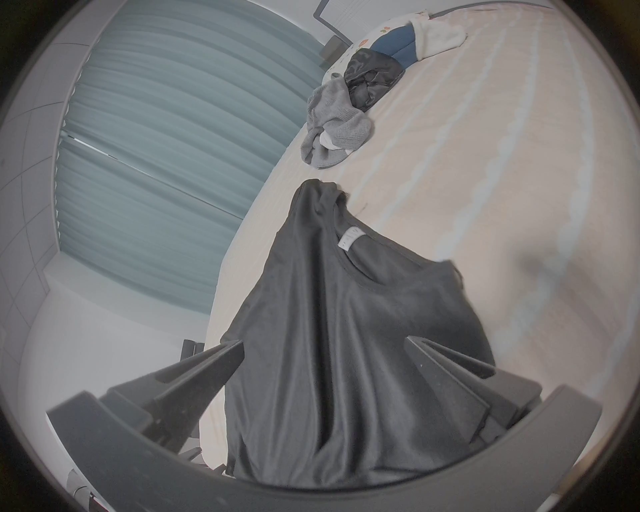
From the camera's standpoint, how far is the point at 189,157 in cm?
109.8

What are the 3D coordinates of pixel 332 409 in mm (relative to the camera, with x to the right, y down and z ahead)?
(13, 143, 129)

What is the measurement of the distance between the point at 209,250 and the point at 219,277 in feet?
2.25

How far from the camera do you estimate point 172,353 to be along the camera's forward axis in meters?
1.68

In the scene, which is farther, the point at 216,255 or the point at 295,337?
the point at 216,255

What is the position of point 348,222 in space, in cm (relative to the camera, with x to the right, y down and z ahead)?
(3.7, -4.3, 21.0)

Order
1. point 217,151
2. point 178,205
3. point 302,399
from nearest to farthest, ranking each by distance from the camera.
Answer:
point 302,399, point 217,151, point 178,205

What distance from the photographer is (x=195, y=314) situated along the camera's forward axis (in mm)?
2079

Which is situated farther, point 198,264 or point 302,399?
point 198,264

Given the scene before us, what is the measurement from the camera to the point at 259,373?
0.26m

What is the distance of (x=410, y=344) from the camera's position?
0.275 feet

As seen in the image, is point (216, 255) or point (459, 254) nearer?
point (459, 254)

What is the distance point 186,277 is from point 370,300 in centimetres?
232.1

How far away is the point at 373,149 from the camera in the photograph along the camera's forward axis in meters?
0.24

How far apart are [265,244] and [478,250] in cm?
46.6

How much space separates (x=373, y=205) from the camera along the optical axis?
19.8 centimetres

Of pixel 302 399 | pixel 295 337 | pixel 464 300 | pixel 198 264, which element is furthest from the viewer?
pixel 198 264

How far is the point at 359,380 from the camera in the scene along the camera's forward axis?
4.93 inches

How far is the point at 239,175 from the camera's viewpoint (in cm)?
132.4

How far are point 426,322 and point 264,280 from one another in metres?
0.32

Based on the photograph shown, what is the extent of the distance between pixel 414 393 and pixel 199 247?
202.5cm

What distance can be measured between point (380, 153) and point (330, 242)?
151 millimetres

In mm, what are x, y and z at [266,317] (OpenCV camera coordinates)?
(-101, 116, 309)
